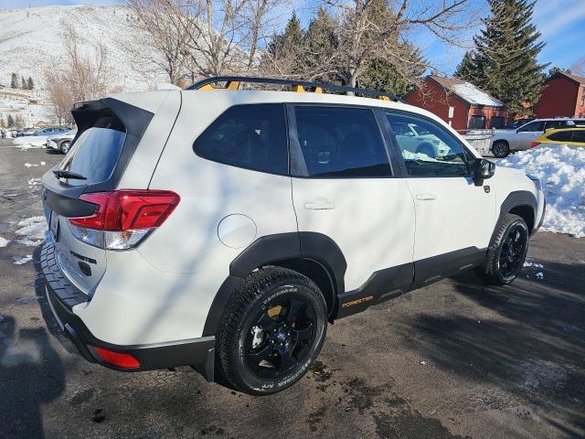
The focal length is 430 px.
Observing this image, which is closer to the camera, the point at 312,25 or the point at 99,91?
the point at 312,25

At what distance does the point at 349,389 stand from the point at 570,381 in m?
1.52

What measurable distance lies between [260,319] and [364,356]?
1082 mm

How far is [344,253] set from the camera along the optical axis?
2879mm

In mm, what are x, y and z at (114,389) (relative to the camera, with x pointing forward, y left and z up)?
(2797, 1159, -1105)

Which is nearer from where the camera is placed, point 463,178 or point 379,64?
point 463,178

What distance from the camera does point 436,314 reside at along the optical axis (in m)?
3.98

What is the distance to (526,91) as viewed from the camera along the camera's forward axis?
45.1 metres

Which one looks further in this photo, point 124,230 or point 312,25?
point 312,25

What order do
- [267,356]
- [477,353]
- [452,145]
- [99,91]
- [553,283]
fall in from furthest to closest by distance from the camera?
[99,91], [553,283], [452,145], [477,353], [267,356]

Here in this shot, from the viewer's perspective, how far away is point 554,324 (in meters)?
3.80

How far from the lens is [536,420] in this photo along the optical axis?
100 inches

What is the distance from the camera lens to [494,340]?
11.5 feet

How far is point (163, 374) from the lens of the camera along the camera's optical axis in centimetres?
297

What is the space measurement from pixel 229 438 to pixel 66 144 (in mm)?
23024

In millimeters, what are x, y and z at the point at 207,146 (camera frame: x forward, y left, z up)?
(2398, 473, 406)

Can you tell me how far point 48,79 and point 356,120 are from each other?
68.6 metres

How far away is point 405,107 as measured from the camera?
351cm

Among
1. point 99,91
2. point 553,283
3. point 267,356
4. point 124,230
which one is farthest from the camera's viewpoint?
point 99,91

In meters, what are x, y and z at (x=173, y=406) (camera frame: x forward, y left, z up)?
(2.62, 0.73, -1.14)

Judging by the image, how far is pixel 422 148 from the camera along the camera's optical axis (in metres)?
3.72

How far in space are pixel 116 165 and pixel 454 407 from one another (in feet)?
8.01

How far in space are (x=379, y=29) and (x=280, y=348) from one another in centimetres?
1272
